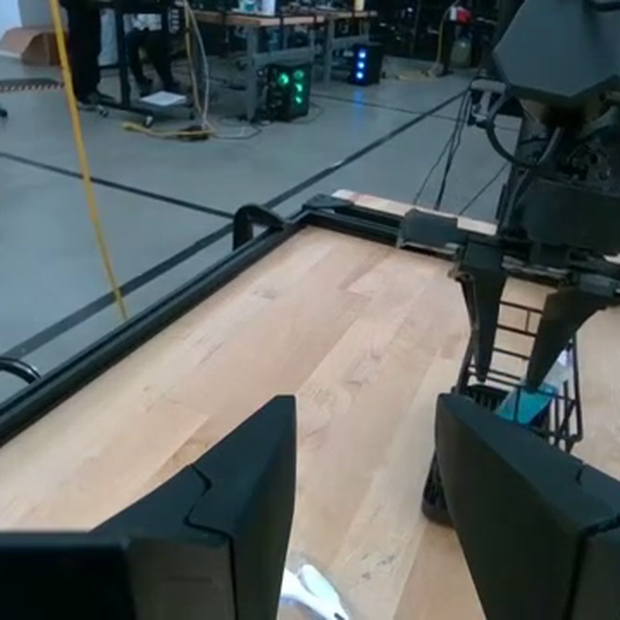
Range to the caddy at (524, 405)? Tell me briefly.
Roughly 39.3 cm from the viewpoint.
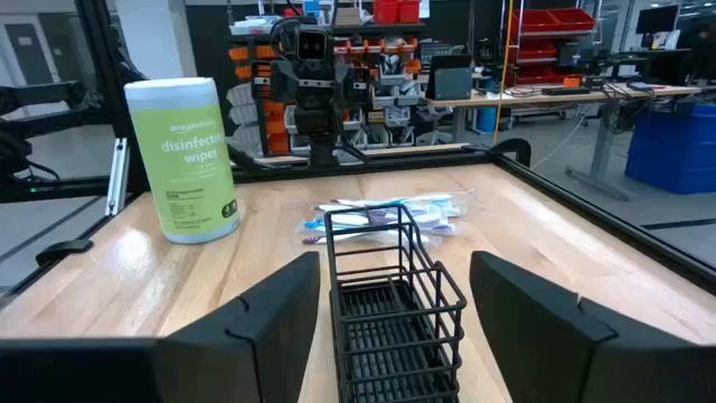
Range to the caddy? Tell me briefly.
Roughly 37.3 cm from the viewpoint.
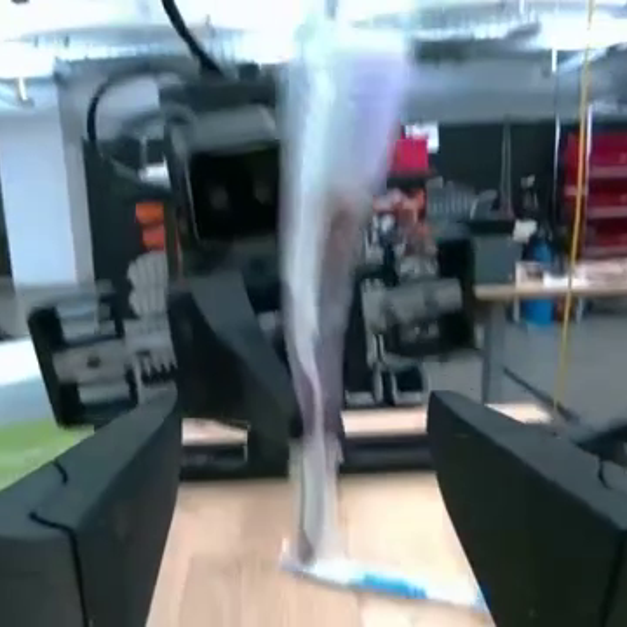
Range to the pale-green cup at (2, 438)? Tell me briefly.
Roughly 36.1 cm from the viewpoint.
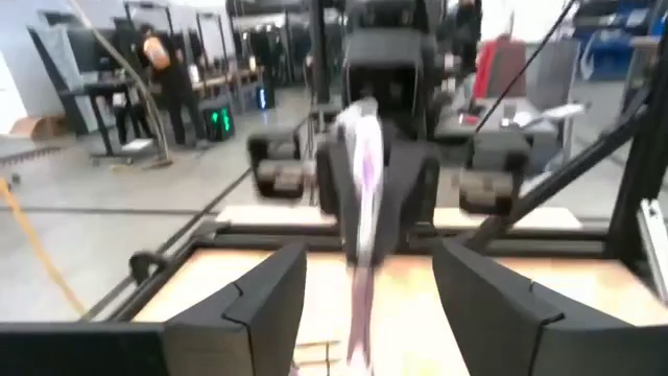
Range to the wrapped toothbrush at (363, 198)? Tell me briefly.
Roughly 16.4 cm from the viewpoint.
